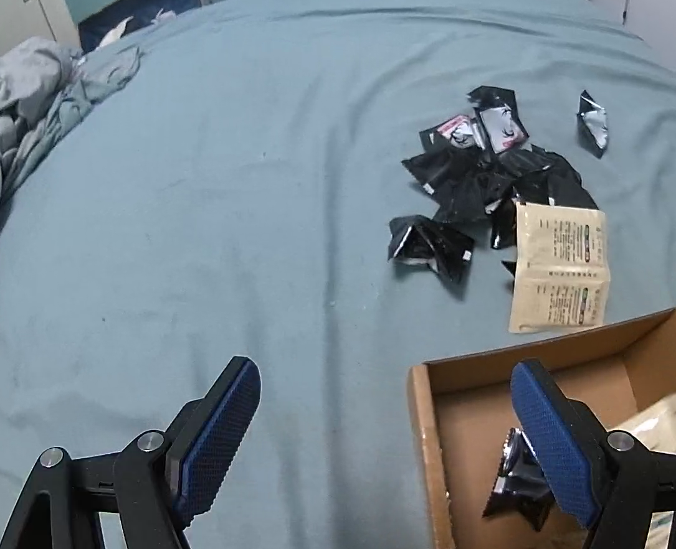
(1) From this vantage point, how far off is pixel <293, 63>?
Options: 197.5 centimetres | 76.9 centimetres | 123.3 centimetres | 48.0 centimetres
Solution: 48.0 centimetres
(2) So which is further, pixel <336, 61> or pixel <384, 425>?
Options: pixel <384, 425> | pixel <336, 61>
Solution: pixel <336, 61>
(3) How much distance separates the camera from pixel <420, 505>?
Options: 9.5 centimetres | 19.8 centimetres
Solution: 19.8 centimetres
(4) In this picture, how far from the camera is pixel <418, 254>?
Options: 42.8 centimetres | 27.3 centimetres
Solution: 27.3 centimetres
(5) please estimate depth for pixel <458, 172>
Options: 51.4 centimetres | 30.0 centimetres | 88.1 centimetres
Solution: 30.0 centimetres
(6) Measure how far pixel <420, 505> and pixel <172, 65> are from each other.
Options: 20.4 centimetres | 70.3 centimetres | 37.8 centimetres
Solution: 70.3 centimetres
